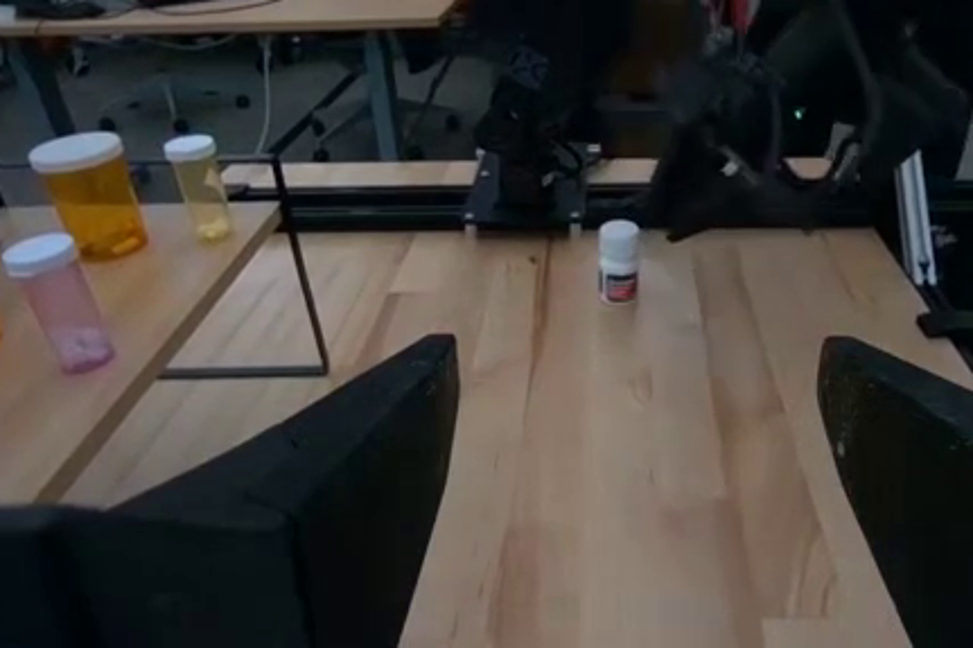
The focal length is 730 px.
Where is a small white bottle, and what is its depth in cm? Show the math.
Pixel: (617, 231)
Endpoints: (618, 222), (618, 303)
Size in the image = 303 - 222 = 81 px
Real size: about 7.4 cm
Distance from the camera = focal length * real size / size in the image = 730 * 7.4 / 81 = 66.7 cm
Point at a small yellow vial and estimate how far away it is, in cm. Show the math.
Pixel: (80, 165)
Endpoints: (71, 137), (105, 258)
Size in the image = sqrt((105 - 71)^2 + (258 - 137)^2) = 126 px
Real size: about 7.3 cm
Distance from the camera = focal length * real size / size in the image = 730 * 7.3 / 126 = 42.3 cm
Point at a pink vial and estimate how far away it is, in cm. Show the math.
Pixel: (41, 260)
Endpoints: (32, 239), (95, 366)
Size in the image = sqrt((95 - 32)^2 + (366 - 239)^2) = 142 px
Real size: about 6.5 cm
Distance from the camera = focal length * real size / size in the image = 730 * 6.5 / 142 = 33.4 cm
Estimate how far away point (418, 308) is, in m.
0.65
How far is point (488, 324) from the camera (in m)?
0.63
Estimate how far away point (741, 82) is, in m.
0.50
